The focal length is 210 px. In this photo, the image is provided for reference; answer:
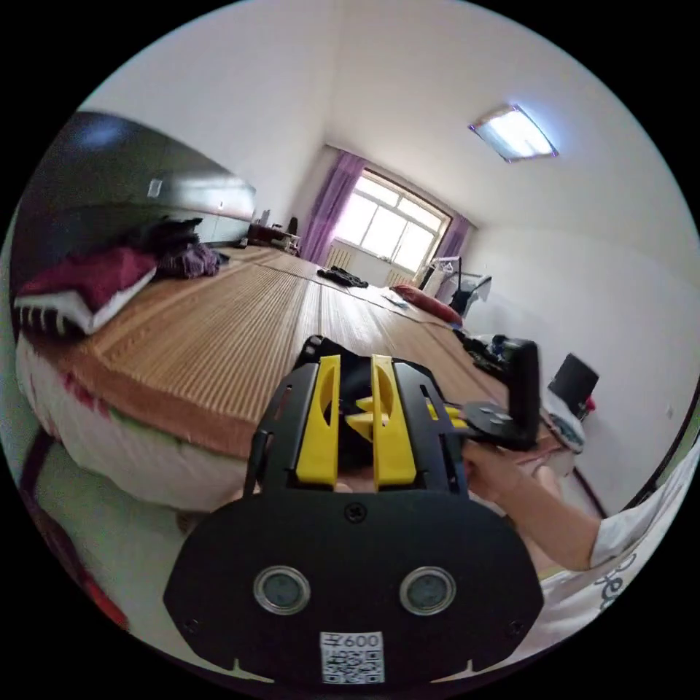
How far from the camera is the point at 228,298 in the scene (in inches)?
28.04

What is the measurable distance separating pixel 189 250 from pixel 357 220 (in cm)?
545.0

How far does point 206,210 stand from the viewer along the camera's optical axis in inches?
49.83

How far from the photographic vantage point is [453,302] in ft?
13.391

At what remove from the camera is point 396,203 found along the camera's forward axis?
487.0cm

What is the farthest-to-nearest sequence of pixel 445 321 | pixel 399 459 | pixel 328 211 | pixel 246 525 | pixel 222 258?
pixel 328 211, pixel 445 321, pixel 222 258, pixel 399 459, pixel 246 525

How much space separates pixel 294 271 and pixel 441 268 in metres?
4.211

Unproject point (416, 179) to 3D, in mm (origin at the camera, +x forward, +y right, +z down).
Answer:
(4139, 1655, -4781)

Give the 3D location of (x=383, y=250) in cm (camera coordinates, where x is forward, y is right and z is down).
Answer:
(551.0, 82.2, -315.2)

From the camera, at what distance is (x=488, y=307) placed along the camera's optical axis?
167.27 inches

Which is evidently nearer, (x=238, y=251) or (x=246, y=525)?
(x=246, y=525)

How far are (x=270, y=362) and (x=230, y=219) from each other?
7.644ft

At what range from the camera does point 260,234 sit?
259.8cm

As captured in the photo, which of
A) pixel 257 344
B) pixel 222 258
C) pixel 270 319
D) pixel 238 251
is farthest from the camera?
pixel 238 251

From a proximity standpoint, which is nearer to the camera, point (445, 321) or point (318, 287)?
point (318, 287)

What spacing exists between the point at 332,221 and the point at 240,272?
4.685 meters

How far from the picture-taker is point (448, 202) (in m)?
4.576

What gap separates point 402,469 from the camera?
2.57 inches

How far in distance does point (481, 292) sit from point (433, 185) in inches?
125.14

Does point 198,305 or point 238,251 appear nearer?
point 198,305

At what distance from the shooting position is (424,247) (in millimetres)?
5621

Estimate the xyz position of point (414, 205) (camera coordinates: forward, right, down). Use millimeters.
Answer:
(4962, 1761, -4525)

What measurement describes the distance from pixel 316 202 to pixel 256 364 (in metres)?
5.607
